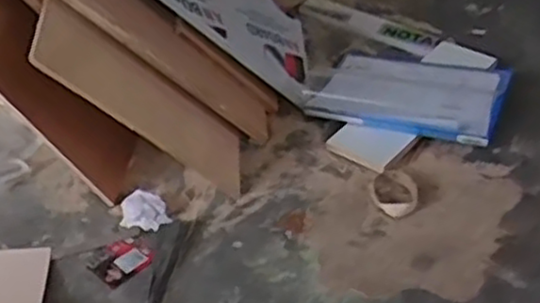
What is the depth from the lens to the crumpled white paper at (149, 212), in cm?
124.2
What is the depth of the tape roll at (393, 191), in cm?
128.7
